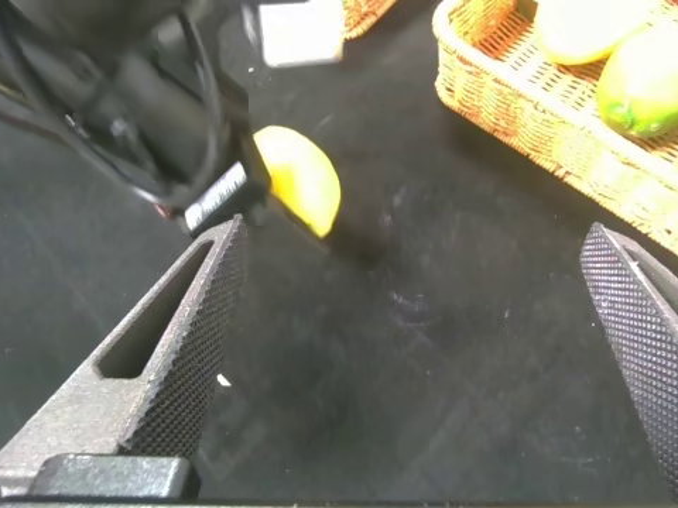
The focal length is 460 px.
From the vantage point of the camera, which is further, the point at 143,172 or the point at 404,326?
the point at 404,326

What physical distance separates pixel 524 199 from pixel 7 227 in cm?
42.7

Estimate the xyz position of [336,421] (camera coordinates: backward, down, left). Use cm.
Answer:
(-29.8, 10.9, 0.1)

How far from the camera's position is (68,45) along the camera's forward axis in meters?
0.184

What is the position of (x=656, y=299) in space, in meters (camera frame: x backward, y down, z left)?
(-0.093, 0.010, -0.069)

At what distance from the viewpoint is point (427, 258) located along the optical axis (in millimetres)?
321

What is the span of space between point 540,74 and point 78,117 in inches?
12.48

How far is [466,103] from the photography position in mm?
340

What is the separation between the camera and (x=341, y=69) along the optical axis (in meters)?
0.395

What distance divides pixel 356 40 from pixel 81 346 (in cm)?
33.4

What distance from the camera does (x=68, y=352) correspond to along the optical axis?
36.3 centimetres

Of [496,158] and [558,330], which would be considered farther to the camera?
[496,158]

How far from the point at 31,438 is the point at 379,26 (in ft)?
1.342

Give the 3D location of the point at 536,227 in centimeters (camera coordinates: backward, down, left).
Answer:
(-31.1, -1.8, -13.8)

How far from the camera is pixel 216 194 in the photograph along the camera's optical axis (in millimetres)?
234

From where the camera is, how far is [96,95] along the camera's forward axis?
0.201 metres

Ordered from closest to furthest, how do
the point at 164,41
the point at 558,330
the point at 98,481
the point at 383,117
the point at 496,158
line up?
the point at 98,481 → the point at 164,41 → the point at 558,330 → the point at 496,158 → the point at 383,117

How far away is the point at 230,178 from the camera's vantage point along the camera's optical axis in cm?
23.0

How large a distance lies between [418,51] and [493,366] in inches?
10.42

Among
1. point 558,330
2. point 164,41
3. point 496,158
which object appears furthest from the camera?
point 496,158

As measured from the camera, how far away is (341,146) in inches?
14.53

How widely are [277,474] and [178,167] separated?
0.199 m

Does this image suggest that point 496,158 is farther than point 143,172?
Yes
